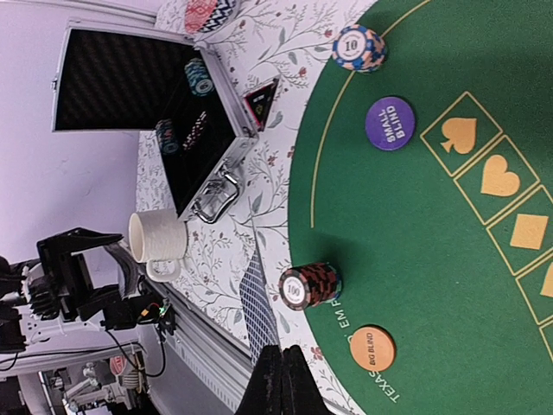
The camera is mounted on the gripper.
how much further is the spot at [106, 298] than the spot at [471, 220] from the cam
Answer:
roughly 9.9 cm
